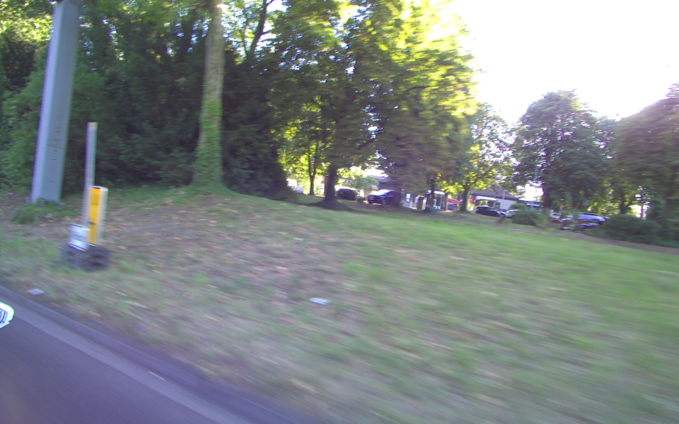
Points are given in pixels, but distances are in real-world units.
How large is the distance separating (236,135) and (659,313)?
38.3 ft

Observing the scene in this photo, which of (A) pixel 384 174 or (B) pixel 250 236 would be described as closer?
(B) pixel 250 236

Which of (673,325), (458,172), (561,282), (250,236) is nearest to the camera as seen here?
(673,325)

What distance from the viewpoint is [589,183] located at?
35851 millimetres

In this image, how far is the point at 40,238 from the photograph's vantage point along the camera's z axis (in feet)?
24.2

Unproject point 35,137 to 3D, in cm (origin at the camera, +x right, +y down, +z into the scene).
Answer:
(-967, -255, 1105)

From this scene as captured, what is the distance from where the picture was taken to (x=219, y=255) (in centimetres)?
631

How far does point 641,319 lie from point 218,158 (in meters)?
9.98

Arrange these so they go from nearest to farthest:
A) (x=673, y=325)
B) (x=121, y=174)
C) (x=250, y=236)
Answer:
(x=673, y=325), (x=250, y=236), (x=121, y=174)

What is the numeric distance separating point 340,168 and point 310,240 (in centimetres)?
963

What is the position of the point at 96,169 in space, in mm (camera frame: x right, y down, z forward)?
(-8684, -1787, 12411)

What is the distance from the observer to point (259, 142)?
13.2 m

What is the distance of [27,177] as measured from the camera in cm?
1195

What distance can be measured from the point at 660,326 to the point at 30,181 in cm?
1484

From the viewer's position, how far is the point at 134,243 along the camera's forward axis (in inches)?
280

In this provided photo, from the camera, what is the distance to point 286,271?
5676mm

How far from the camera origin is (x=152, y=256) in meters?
6.41

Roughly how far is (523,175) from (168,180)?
37907 millimetres

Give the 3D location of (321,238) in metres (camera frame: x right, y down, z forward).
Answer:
(-0.41, 0.35, 7.22)

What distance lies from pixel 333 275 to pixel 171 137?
27.8 ft

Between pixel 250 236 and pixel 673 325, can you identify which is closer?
pixel 673 325

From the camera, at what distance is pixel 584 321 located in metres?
4.27
